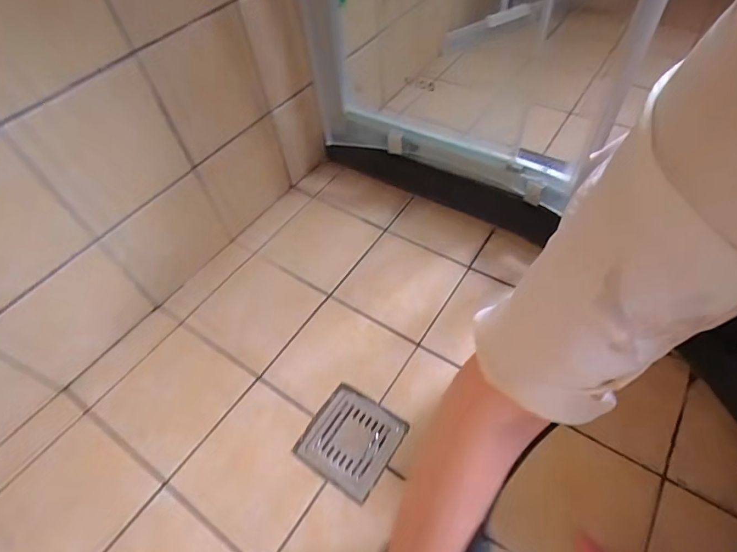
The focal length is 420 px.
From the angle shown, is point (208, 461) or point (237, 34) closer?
point (208, 461)

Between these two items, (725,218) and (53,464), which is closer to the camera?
(725,218)

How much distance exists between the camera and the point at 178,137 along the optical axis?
532 mm

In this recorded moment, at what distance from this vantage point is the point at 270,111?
0.623 m

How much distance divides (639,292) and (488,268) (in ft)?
1.356

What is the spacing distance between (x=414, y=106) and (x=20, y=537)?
824 mm

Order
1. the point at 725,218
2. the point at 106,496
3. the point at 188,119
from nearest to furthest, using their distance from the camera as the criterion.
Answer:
the point at 725,218 → the point at 106,496 → the point at 188,119

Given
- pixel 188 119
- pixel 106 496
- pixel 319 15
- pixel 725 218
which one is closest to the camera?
pixel 725 218

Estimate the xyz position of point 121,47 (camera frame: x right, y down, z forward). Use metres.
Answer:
(-0.257, -0.238, 0.445)

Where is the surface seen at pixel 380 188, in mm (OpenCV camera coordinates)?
(21, -148, 711)

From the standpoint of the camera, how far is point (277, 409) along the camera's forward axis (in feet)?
1.689

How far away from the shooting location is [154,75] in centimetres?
47.2

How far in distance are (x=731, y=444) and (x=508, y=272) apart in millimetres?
306

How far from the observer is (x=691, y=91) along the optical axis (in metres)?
0.171

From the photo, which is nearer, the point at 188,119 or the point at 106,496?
the point at 106,496

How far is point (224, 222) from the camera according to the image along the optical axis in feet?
2.127

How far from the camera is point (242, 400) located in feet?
1.711

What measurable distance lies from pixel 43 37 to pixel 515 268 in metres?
0.595

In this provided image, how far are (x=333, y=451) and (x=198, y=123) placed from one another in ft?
1.439

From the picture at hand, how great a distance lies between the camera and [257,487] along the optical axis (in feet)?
1.519

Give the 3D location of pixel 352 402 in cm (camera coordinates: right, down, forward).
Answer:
(-2.0, 15.4, 51.5)

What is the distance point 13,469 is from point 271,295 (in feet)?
1.154

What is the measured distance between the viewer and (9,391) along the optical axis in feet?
1.635
